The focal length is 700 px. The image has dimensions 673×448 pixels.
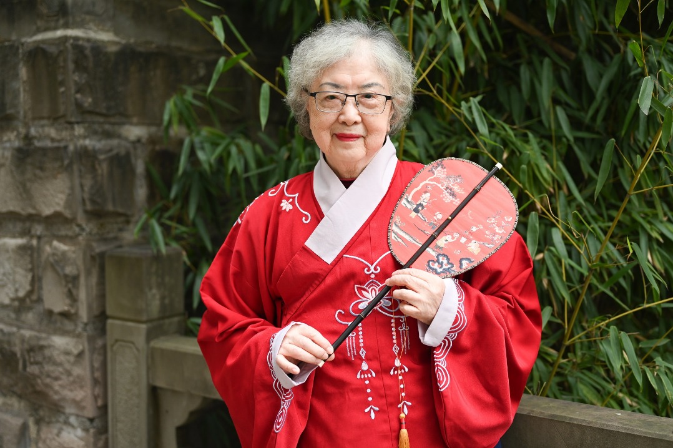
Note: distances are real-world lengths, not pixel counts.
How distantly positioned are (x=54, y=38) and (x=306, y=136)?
108cm

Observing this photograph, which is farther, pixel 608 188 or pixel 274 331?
pixel 608 188

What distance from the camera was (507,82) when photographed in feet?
7.50

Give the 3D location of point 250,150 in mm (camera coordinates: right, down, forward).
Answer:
(-291, -251, 2379)

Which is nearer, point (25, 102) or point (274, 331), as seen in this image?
point (274, 331)

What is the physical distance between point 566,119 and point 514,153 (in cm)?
19

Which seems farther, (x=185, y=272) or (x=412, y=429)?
(x=185, y=272)

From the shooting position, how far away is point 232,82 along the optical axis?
2717 millimetres

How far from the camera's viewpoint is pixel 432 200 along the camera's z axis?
1.48 m

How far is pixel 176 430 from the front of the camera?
2.31 m

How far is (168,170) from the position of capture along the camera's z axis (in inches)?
98.7

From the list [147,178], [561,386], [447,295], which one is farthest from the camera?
[147,178]

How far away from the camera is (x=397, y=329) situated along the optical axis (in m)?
1.43

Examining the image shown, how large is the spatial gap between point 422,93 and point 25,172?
4.46 feet

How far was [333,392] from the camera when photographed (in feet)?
4.70

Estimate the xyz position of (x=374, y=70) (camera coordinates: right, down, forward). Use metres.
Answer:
(0.08, -0.32, 1.45)

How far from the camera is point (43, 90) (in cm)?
230

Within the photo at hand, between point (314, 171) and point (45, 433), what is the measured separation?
1.58m

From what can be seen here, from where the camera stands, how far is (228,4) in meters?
2.72

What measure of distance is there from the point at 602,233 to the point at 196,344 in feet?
4.16

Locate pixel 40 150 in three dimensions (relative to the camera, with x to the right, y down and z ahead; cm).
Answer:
(-98, -24, 232)

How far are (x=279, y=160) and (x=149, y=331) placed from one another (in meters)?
0.69

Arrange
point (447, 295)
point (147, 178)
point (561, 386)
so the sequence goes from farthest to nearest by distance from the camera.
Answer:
1. point (147, 178)
2. point (561, 386)
3. point (447, 295)
